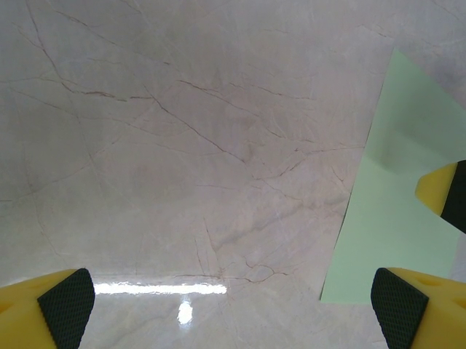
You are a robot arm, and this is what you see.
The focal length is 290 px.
Input: State whether the green paper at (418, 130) appears left or right of the gripper.
A) left B) right
Output: B)
Input: Tell me the distance between the camera and the green paper.
A) 0.241m B) 0.385m
Output: A)
